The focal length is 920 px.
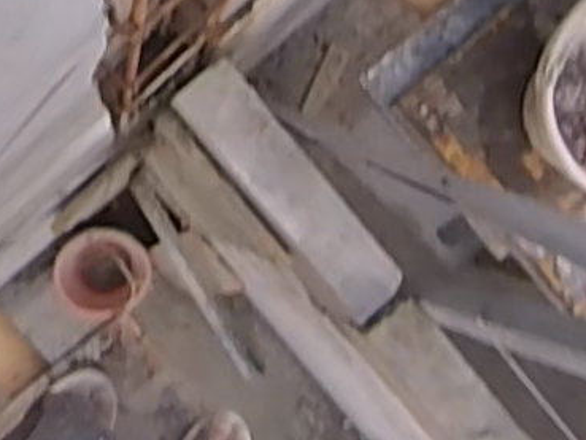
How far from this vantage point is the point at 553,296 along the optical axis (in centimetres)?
128.3

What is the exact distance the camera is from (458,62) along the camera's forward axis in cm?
121.9

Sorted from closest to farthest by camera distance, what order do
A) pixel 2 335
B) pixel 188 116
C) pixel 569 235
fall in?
1. pixel 569 235
2. pixel 188 116
3. pixel 2 335

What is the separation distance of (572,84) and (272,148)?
411 millimetres

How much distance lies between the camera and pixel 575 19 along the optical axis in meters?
1.070

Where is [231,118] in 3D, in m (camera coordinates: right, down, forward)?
(-0.074, -0.119, 1.097)

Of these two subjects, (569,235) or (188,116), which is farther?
(188,116)

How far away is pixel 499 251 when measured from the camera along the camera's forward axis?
4.329 ft

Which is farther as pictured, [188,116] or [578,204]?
[578,204]

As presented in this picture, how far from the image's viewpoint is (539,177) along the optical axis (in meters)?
1.234

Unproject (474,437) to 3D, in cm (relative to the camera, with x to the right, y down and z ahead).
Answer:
(22.6, 27.4, 117.5)

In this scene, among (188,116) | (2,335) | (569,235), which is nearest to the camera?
(569,235)

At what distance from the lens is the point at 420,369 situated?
1.158m

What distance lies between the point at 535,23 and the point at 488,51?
6.7 centimetres

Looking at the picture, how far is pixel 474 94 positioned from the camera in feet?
4.020

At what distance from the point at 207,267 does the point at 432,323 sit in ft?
5.599

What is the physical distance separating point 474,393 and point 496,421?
0.152 ft

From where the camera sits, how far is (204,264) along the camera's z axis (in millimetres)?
2806

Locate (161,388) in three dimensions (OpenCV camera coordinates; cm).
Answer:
(-17.4, 22.3, 120.0)

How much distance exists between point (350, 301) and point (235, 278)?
5.955 feet

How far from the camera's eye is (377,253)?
1139 millimetres

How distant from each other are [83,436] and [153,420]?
0.486 metres
